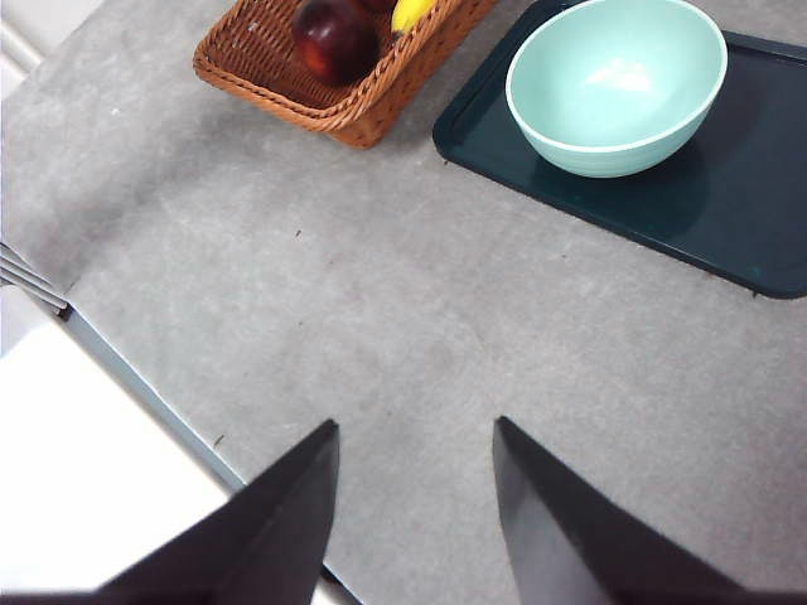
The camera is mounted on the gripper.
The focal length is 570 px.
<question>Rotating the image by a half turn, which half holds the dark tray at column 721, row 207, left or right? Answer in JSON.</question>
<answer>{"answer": "left"}</answer>
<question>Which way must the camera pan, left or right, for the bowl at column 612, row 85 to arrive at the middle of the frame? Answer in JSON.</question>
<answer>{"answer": "right"}</answer>
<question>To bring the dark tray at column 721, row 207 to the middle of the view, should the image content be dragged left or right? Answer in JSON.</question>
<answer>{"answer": "left"}</answer>
